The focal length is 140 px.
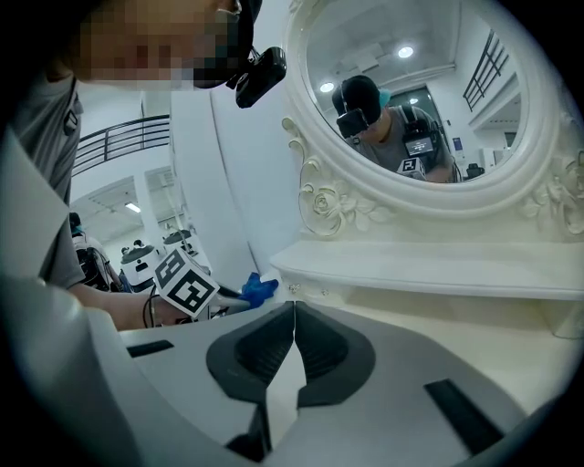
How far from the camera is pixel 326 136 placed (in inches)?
9.16

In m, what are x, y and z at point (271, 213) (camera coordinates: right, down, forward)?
(-0.091, -0.080, 0.536)

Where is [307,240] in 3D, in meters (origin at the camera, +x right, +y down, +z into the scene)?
(0.036, 0.018, 0.390)

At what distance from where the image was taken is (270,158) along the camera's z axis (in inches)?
16.84

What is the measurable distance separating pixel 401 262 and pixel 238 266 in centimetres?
78.5

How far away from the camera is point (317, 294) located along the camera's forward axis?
0.249m

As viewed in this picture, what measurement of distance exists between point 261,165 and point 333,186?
1.075 feet

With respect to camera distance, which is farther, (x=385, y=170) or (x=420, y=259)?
(x=385, y=170)

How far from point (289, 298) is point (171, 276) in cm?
24.4

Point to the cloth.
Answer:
(258, 287)

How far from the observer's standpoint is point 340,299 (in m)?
0.233

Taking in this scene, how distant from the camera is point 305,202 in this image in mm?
344

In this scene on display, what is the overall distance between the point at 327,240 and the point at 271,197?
0.278 meters

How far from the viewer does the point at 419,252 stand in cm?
18.0

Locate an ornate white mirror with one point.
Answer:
(411, 90)

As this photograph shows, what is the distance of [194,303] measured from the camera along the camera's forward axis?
0.528 ft

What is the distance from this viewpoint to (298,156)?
310 mm

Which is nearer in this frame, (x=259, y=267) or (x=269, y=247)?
(x=269, y=247)

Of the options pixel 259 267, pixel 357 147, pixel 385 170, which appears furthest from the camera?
pixel 259 267
